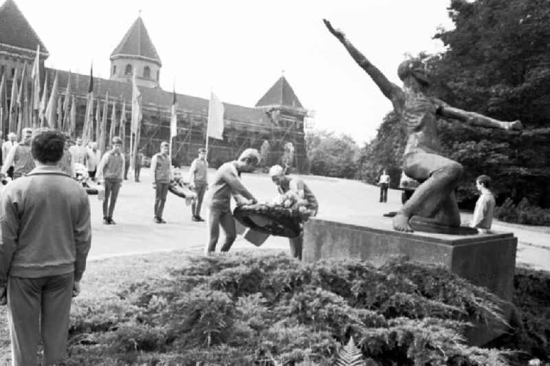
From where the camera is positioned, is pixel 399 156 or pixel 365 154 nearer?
pixel 399 156

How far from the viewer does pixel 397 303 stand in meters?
3.87

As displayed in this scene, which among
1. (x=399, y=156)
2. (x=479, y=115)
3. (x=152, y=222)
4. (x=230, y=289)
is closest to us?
(x=230, y=289)

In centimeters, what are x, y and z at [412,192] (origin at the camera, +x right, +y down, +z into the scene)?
(155, 11, 548)

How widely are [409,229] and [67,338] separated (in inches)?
123

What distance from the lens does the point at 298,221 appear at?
6.45 metres

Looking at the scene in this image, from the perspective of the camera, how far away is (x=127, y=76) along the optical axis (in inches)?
2749

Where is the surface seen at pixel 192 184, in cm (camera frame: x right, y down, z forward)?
(-226, 5, 1326)

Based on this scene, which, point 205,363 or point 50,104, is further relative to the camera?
point 50,104

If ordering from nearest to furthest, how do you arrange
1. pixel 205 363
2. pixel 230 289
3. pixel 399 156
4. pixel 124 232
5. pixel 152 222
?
pixel 205 363 < pixel 230 289 < pixel 124 232 < pixel 152 222 < pixel 399 156

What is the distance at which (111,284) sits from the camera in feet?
18.8

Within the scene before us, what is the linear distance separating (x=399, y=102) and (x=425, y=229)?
1378 millimetres

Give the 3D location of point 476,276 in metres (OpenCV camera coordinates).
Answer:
(1.93, 0.89, 4.65)

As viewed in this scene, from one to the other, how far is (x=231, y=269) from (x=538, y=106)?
23344 millimetres

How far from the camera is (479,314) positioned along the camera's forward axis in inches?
154

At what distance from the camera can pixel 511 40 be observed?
78.6ft

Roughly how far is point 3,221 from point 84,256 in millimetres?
562

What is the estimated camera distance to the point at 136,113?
28516 millimetres

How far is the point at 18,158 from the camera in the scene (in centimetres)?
853

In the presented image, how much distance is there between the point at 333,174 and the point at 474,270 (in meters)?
67.8

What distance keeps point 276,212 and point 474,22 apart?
79.6 feet

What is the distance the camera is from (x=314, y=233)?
5410 mm
